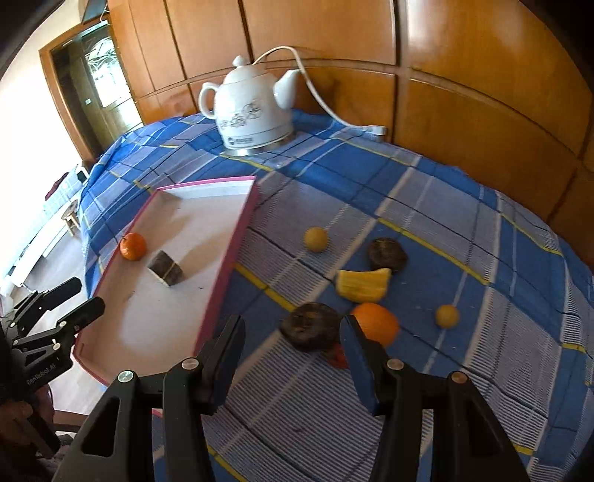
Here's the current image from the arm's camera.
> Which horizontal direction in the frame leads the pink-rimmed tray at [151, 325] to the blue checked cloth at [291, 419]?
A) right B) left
A
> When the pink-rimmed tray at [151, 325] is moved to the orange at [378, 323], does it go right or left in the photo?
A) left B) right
B
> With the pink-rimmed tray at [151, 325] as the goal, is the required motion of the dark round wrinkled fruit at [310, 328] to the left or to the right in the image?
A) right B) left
B
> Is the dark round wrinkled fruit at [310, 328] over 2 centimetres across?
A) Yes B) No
A
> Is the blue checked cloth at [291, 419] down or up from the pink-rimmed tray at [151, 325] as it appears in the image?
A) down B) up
A
